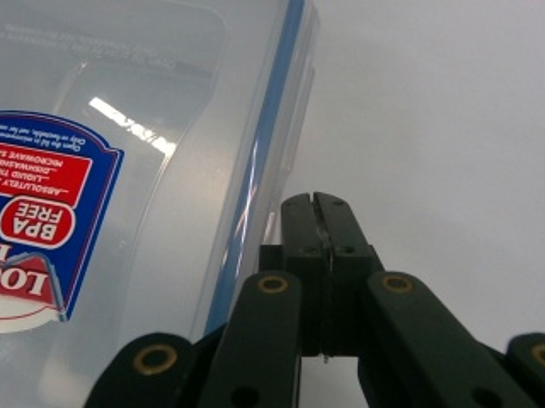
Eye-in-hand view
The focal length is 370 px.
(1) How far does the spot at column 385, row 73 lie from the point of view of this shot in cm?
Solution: 18 centimeters
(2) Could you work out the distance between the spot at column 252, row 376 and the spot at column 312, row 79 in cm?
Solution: 16 centimeters
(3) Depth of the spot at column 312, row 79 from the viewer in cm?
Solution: 18 centimeters
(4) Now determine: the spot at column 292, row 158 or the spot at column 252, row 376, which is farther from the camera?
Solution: The spot at column 292, row 158
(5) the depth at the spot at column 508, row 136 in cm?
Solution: 17 centimeters
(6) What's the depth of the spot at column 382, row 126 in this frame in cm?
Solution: 18 centimeters
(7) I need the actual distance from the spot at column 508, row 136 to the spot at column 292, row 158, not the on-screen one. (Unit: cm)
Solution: 10 centimeters
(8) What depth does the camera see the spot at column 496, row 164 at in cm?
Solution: 17 centimeters
